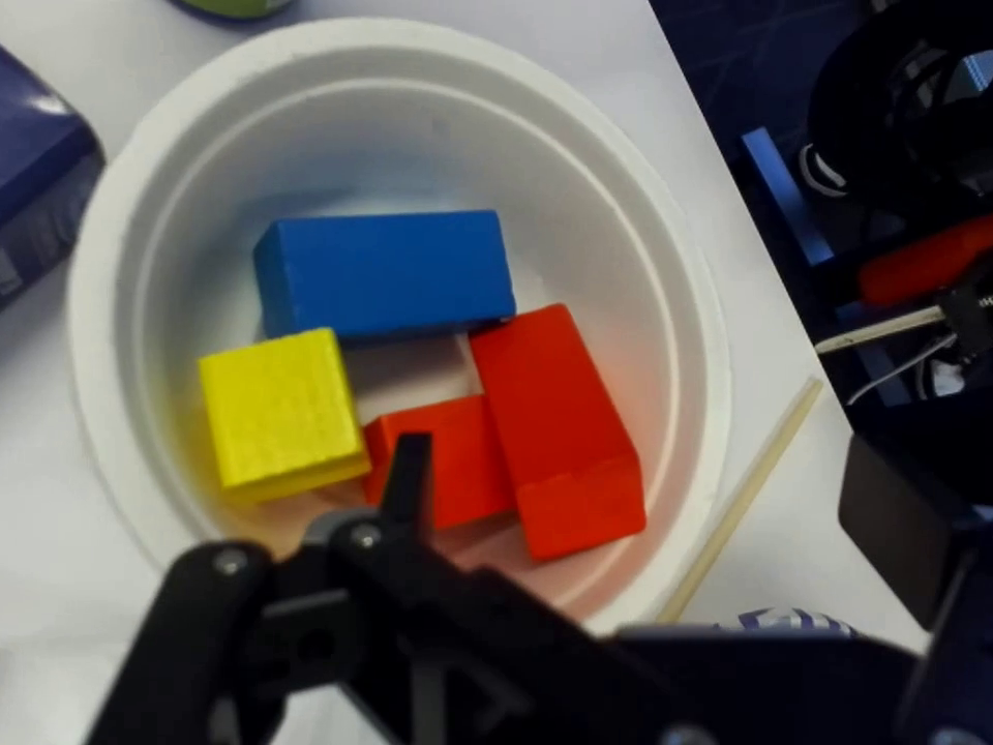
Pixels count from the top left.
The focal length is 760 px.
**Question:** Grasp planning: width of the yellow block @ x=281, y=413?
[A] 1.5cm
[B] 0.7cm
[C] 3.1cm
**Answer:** [C] 3.1cm

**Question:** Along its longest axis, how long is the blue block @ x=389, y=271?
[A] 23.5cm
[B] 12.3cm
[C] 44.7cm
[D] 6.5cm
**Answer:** [D] 6.5cm

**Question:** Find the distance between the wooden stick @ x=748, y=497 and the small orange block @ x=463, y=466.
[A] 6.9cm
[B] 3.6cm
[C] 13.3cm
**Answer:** [C] 13.3cm

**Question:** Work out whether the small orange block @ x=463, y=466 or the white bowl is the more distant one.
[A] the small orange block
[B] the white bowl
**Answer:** [A] the small orange block

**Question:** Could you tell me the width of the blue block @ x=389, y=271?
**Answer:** 3.1cm

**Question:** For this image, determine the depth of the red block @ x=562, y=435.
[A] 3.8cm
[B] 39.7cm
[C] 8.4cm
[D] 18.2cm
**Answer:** [D] 18.2cm

